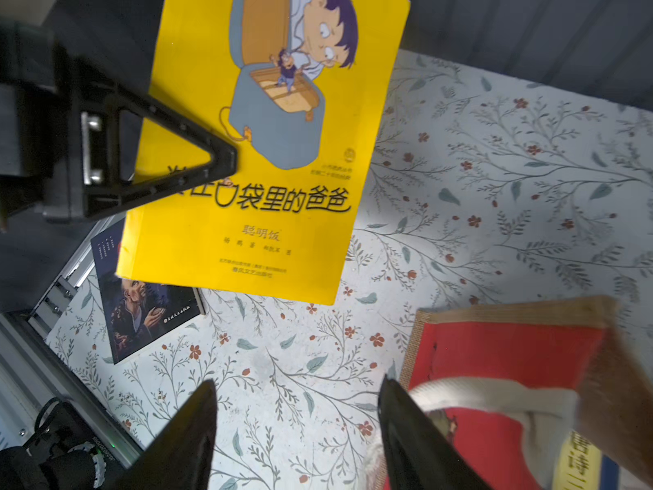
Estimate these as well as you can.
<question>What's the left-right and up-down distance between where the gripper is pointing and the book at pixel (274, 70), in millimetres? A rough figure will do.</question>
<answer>left 18 / up 99</answer>
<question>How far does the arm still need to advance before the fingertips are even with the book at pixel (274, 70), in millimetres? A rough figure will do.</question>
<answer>119</answer>
